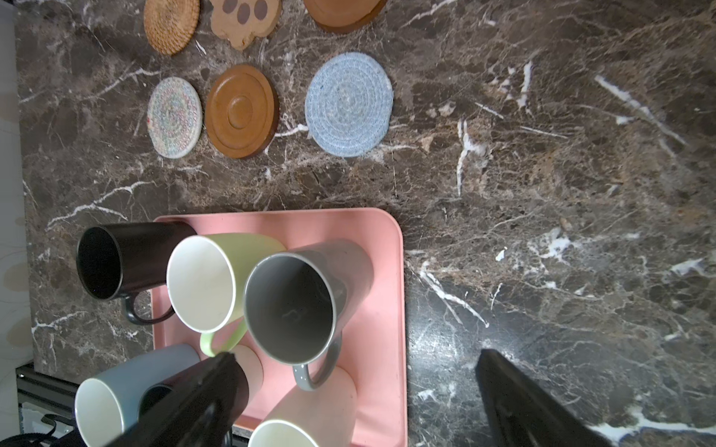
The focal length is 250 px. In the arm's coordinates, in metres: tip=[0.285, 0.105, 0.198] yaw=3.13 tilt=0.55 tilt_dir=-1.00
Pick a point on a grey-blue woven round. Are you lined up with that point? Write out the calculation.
Grey-blue woven round: pixel (349, 98)
Spot straight below the gripper: (411, 269)
Offset right in the image: about -0.067 m
Offset up in the image: about 0.178 m
Image right, in the arm's axes = (cos(yaw), sin(yaw)) = (cos(3.13), sin(3.13)) = (-1.000, 0.012)
Image up, in the arm's axes = (-sin(yaw), cos(yaw)) = (-0.012, -1.000)
Move = offset right * image right + offset up * image up = -0.067 * (-1.000, 0.012) + 0.178 * (-0.012, -1.000) = (0.065, -0.179) m
Target = tip + move = (0.285, 0.105) + (0.065, -0.179) = (0.350, -0.074) m
Length of the move = sqrt(0.065^2 + (-0.179)^2) = 0.190 m
Lined up (within 0.02 m)? 0.190 >= 0.02, so no
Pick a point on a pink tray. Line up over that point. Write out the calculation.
Pink tray: pixel (371, 359)
Spot straight below the gripper: (411, 269)
Offset right in the image: about -0.045 m
Offset up in the image: about -0.099 m
Image right, in the arm's axes = (cos(yaw), sin(yaw)) = (cos(3.13), sin(3.13)) = (-1.000, 0.012)
Image up, in the arm's axes = (-sin(yaw), cos(yaw)) = (-0.012, -1.000)
Move = offset right * image right + offset up * image up = -0.045 * (-1.000, 0.012) + (-0.099) * (-0.012, -1.000) = (0.046, 0.098) m
Target = tip + move = (0.285, 0.105) + (0.046, 0.098) = (0.331, 0.203) m
Length of the move = sqrt(0.046^2 + 0.098^2) = 0.108 m
Lined up before moving (within 0.02 m)? 0.108 >= 0.02, so no
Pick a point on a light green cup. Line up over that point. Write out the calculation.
Light green cup: pixel (212, 261)
Spot straight below the gripper: (411, 269)
Offset right in the image: about -0.202 m
Offset up in the image: about 0.009 m
Image right, in the arm's axes = (cos(yaw), sin(yaw)) = (cos(3.13), sin(3.13)) = (-1.000, 0.012)
Image up, in the arm's axes = (-sin(yaw), cos(yaw)) = (-0.012, -1.000)
Move = offset right * image right + offset up * image up = -0.202 * (-1.000, 0.012) + 0.009 * (-0.012, -1.000) = (0.202, -0.011) m
Target = tip + move = (0.285, 0.105) + (0.202, -0.011) = (0.487, 0.094) m
Length of the move = sqrt(0.202^2 + (-0.011)^2) = 0.202 m
Lined up before moving (within 0.02 m)? 0.202 >= 0.02, so no
